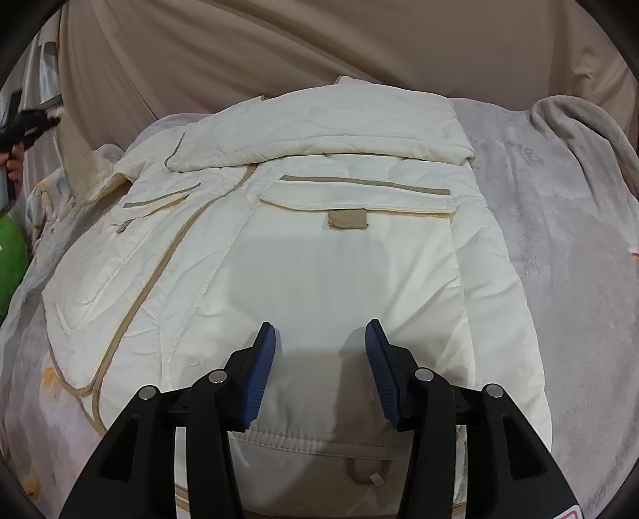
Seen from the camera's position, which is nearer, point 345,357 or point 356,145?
point 345,357

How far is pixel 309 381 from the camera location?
0.096m

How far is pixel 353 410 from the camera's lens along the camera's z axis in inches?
3.33

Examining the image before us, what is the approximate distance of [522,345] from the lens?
0.281 ft

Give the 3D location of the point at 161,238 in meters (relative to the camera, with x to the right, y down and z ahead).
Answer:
(-0.119, -0.022, 0.156)

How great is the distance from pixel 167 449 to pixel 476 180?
27.1 centimetres

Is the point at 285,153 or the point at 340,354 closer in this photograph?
the point at 340,354

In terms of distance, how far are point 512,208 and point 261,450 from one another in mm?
235

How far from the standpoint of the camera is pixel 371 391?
89 mm

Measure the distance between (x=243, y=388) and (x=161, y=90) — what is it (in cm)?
67.2

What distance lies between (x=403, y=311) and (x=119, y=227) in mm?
259

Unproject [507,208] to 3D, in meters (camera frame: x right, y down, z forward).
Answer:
(0.156, -0.049, 0.156)

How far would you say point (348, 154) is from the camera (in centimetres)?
23.0

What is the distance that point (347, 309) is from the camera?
11.8 cm

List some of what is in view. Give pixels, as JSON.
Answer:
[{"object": "jacket", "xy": [304, 256]}]

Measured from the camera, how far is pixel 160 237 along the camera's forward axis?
0.514 ft

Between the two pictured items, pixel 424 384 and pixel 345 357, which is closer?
pixel 424 384

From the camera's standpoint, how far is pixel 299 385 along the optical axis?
95 mm
